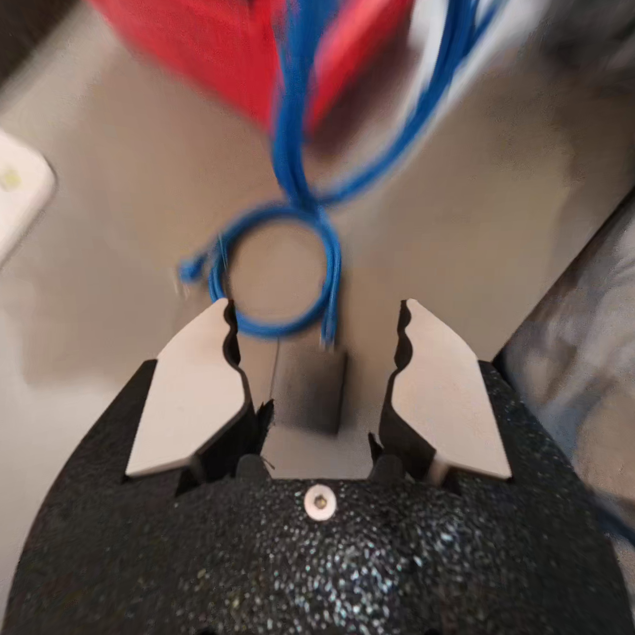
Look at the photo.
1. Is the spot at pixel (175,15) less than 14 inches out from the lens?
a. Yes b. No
a
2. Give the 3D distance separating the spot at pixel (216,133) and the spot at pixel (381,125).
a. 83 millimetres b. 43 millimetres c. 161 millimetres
c
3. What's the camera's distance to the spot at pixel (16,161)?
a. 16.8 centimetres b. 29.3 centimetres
b
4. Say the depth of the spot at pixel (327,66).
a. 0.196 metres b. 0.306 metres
a
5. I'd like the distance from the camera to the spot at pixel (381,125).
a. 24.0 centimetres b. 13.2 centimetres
a
